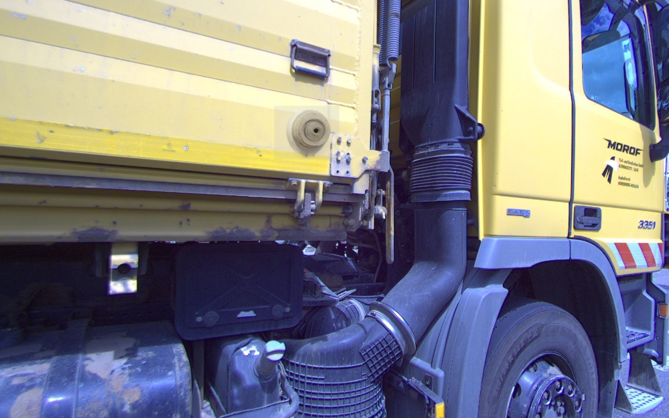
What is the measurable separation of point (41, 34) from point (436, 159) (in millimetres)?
1358

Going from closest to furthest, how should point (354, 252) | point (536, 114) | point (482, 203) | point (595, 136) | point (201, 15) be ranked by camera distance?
point (201, 15)
point (536, 114)
point (482, 203)
point (595, 136)
point (354, 252)

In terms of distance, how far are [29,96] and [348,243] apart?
2.11 m

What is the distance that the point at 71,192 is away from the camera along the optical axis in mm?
1054

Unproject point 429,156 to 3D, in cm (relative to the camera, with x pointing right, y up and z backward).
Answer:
(40, 21, -159)

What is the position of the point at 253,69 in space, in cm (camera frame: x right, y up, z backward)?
(-22, 37, -108)

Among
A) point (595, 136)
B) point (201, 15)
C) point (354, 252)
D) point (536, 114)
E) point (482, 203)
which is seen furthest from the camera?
point (354, 252)

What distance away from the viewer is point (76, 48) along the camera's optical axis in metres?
1.12

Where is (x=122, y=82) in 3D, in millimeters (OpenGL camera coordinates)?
(-649, 374, -1203)

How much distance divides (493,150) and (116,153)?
1.29 metres

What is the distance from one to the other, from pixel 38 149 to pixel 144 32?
47 cm

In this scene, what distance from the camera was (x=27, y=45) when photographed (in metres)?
1.05

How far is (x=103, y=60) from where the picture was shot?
3.89ft

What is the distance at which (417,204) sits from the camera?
1700 mm

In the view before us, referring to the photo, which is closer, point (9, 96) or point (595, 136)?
point (9, 96)

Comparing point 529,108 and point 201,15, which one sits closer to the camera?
point 201,15

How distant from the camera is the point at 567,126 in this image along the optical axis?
1817 millimetres

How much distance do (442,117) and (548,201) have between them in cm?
57

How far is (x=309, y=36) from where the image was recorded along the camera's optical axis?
1.01 m

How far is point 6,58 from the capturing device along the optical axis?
3.40 feet

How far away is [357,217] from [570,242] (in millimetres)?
1298

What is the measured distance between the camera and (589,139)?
1.92 meters

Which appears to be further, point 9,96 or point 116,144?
point 116,144
